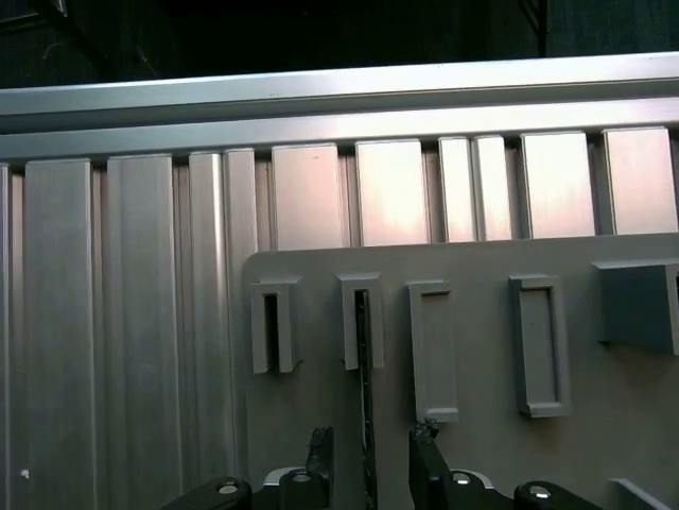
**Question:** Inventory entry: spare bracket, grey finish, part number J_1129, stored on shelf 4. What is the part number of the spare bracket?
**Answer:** J_1129

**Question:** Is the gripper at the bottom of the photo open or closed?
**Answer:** open

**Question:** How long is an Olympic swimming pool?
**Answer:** 50 metres

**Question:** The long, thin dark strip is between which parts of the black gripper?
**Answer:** fingers

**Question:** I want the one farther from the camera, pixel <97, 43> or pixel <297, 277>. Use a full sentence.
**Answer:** Measured from the camera, the farther of pixel <97, 43> and pixel <297, 277> is pixel <97, 43>.

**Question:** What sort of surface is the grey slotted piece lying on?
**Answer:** a ridged metal surface

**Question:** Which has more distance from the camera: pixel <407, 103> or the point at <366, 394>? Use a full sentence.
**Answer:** Seen from the camera, of the point at <366, 394> and pixel <407, 103> the further one is pixel <407, 103>.

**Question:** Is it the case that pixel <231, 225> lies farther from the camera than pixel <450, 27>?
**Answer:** Nope.

